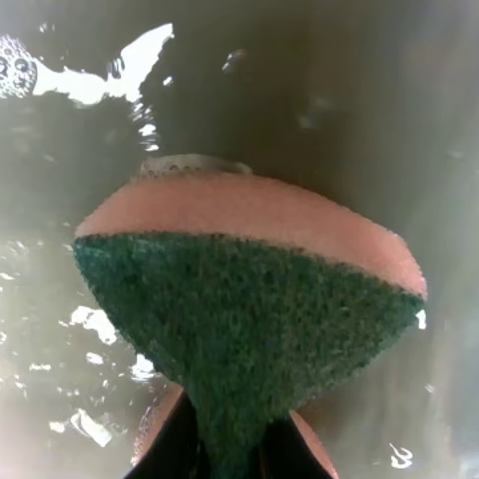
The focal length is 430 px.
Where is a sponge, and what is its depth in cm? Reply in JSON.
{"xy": [253, 286], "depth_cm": 6.3}
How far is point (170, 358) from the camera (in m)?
0.070
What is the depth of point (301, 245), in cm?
6.5
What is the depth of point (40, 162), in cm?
8.5
